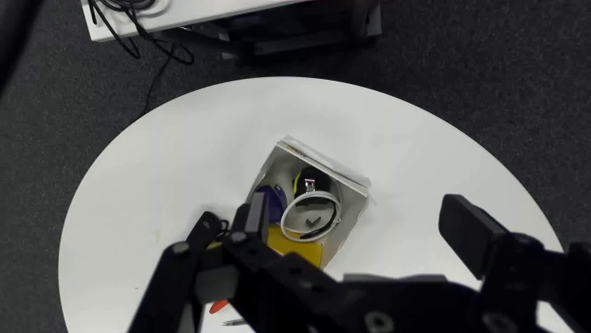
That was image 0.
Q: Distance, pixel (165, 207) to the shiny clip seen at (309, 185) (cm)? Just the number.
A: 33.8
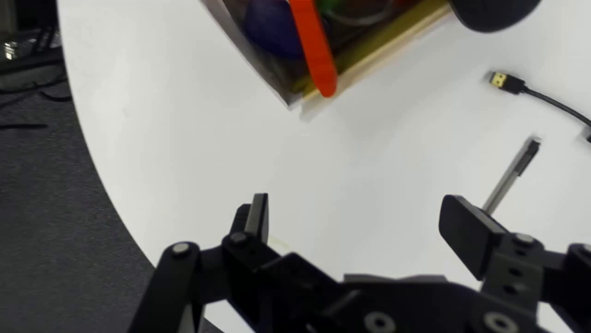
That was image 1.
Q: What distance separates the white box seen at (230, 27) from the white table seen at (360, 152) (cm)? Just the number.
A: 20.7
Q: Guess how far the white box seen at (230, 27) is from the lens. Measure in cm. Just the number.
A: 23.8
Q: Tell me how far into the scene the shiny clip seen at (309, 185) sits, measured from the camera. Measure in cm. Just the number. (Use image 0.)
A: 58.8
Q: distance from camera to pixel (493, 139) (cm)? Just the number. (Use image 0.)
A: 119.9
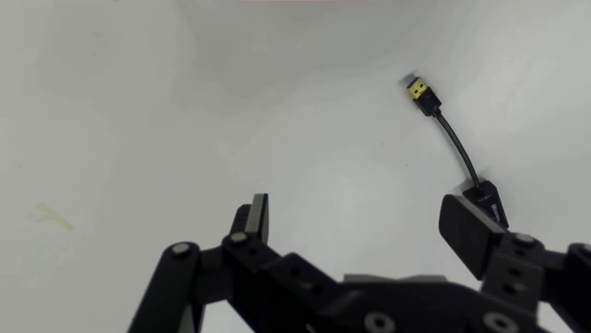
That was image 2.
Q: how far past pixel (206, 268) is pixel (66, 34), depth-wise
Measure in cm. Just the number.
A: 10.3
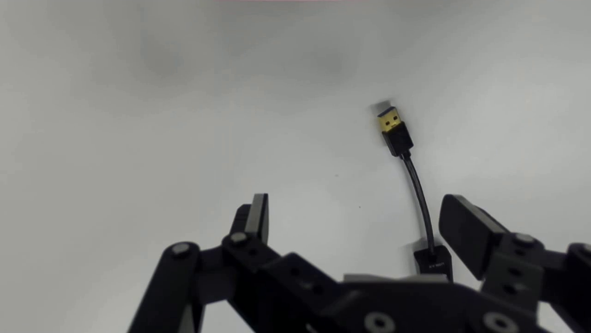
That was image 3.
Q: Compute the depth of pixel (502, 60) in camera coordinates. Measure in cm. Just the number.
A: 18.8
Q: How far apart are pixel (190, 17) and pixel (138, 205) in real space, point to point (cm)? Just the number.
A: 14.0
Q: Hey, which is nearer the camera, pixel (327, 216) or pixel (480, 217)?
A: pixel (480, 217)
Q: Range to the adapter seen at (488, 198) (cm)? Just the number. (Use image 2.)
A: 29.6
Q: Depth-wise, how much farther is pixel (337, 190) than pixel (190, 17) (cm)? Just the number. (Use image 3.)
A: 6.2
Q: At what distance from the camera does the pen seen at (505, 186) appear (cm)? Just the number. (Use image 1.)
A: 37.7
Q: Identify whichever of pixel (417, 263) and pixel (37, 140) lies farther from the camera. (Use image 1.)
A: pixel (37, 140)
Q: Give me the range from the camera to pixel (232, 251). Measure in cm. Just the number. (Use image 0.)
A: 10.8
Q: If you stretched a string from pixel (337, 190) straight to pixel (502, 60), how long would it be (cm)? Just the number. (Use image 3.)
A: 13.0
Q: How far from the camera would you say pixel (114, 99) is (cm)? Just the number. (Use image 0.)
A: 147.9
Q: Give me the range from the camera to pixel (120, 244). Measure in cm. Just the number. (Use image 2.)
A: 31.0
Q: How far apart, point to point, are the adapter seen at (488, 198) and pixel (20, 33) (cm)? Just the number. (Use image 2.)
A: 38.9
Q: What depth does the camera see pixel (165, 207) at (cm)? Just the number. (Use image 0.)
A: 70.2
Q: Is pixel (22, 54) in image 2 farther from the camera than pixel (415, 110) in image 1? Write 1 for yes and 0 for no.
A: 0
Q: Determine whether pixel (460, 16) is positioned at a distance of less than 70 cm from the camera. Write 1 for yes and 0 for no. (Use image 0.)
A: 0
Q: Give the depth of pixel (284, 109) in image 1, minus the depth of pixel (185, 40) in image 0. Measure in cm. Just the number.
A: -40.9
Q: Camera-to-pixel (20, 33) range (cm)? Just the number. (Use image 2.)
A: 20.5
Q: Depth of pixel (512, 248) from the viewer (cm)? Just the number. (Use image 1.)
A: 10.8
